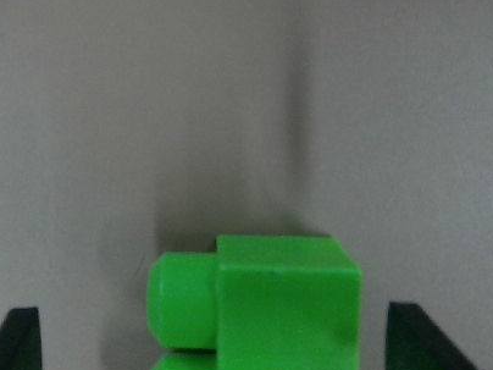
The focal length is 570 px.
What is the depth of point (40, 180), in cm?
18.7
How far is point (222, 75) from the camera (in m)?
0.18
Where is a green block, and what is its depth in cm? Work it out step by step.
Pixel: (270, 302)
Edge pixels: (148, 321), (358, 321)
Apparent size = 358 - 148 = 210 px
True size ≈ 5.8 cm
Depth = focal length * true size / apparent size = 570 * 5.8 / 210 = 15.7 cm
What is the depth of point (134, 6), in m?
0.18
